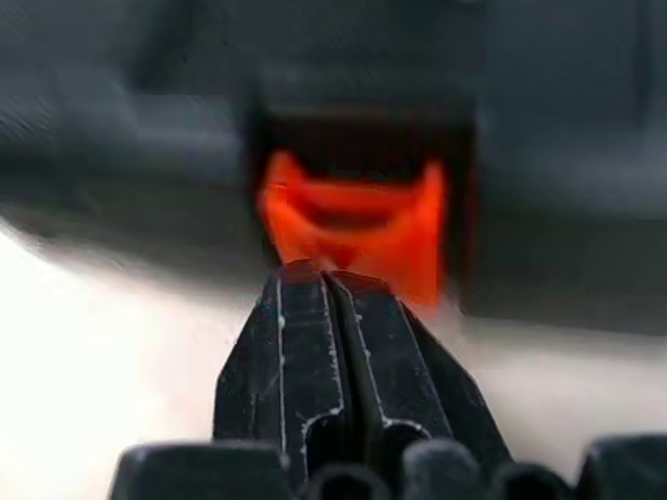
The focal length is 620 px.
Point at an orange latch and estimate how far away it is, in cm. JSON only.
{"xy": [368, 229], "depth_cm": 10.3}
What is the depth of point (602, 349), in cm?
11.9
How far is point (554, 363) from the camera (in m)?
0.12
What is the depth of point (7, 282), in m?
0.18
